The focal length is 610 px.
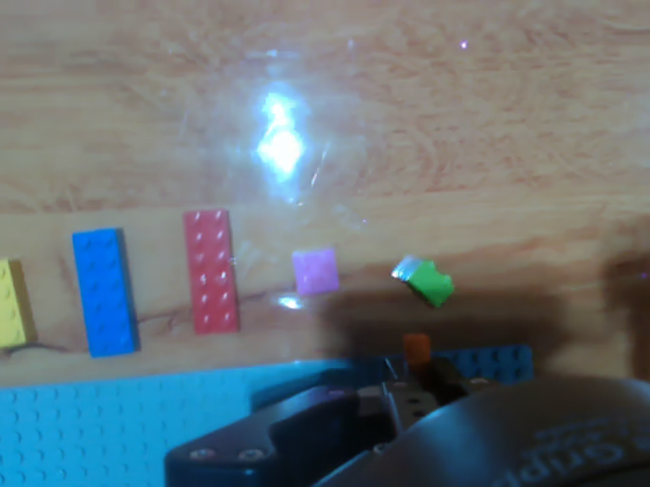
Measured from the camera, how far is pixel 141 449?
0.780ft

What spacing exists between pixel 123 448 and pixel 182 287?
0.066 metres

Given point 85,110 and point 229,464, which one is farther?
point 85,110

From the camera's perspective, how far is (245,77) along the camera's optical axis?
0.783ft

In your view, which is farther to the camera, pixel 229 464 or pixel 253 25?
pixel 253 25

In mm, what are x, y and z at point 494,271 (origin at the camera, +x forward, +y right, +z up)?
(244, 68, -11)

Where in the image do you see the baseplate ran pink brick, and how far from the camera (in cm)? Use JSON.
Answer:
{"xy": [314, 271], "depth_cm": 23.3}

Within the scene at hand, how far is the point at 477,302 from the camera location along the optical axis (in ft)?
0.801

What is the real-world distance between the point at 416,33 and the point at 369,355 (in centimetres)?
12.8

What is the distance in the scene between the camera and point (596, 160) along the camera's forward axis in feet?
0.800

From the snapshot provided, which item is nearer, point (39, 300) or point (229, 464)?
point (229, 464)

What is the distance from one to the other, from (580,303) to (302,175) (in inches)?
4.79

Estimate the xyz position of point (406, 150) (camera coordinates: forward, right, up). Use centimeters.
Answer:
(24.1, 3.2, 3.7)

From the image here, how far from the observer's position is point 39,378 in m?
0.239

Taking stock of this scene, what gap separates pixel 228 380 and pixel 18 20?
161 mm

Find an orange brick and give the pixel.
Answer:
[416,348]

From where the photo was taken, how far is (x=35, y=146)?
0.237 meters

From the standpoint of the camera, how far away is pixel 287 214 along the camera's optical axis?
24.1 cm

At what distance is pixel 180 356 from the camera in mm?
241
